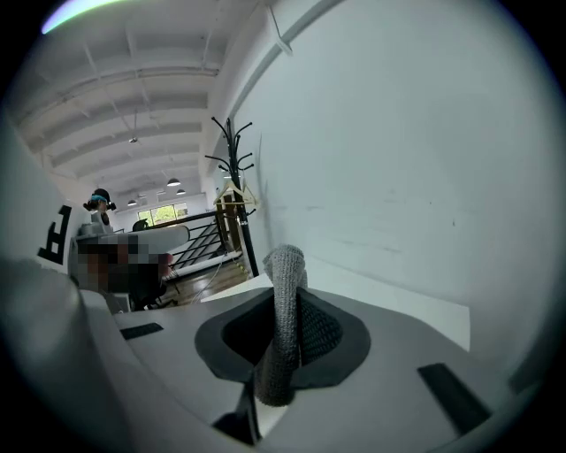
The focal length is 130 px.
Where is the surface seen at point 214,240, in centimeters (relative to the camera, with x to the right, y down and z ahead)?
(-153.2, 34.9, 279.2)

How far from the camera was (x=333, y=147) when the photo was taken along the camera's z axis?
1.626 feet

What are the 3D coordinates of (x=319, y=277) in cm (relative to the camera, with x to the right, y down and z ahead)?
(16.0, 23.2, 55.6)

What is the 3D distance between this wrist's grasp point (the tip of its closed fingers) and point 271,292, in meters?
0.013

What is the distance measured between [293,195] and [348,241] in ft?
1.336

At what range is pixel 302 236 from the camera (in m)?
0.790

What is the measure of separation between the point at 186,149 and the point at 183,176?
4.294 feet

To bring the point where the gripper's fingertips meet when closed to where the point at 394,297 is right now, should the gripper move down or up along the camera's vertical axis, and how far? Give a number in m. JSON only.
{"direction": "down", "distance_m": 0.194}

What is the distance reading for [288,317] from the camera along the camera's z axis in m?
0.083

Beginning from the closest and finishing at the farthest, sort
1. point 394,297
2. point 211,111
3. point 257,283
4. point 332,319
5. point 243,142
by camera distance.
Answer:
point 332,319 → point 394,297 → point 257,283 → point 243,142 → point 211,111

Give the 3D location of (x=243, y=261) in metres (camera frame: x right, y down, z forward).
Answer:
(-0.761, 0.710, 2.476)

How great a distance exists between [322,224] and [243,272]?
1.939 meters

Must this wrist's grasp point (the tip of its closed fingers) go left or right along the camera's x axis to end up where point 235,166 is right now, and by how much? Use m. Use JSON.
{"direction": "left", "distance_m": 0.317}

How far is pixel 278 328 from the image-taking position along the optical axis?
81 millimetres

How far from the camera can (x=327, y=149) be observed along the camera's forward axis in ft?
1.706

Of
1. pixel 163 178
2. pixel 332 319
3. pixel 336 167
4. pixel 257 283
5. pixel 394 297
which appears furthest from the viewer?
pixel 163 178

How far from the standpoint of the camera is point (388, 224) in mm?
397

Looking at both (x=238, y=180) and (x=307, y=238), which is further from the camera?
(x=238, y=180)

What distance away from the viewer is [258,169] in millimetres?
1037

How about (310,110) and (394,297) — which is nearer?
(394,297)

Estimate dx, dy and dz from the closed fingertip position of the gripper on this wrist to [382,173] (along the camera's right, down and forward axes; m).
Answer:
(0.341, -0.224, 0.270)

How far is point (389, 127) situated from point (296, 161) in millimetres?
465

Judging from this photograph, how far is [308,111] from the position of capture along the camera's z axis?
0.534m

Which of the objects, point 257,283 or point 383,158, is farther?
point 257,283

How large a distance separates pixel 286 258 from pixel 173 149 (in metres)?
5.738

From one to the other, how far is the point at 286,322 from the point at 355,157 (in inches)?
21.47

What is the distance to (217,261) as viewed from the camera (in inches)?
89.87
